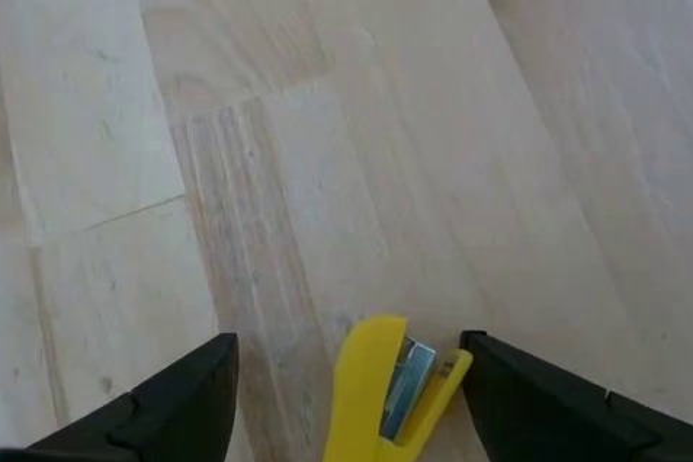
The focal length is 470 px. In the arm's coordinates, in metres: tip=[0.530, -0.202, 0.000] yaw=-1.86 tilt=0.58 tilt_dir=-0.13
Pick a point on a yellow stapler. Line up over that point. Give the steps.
Yellow stapler: pixel (395, 378)
Going straight down, the gripper lands at: (348, 348)
Gap right in the image ~ 0.009 m
Gap up in the image ~ -0.007 m
Image right, in the arm's axes = (cos(yaw), sin(yaw)) = (cos(-1.86), sin(-1.86)) = (-0.285, -0.958)
Image up, in the arm's axes = (-sin(yaw), cos(yaw)) = (0.958, -0.285)
Move = gap right * image right + gap up * image up = 0.009 * (-0.285, -0.958) + (-0.007) * (0.958, -0.285) = (-0.009, -0.007) m
New position = tip + move = (0.530, -0.202) + (-0.009, -0.007) = (0.521, -0.209) m
Distance to move = sqrt((-0.009)**2 + (-0.007)**2) = 0.011 m
Lined up already (within 0.02 m)? 0.011 < 0.02, so yes
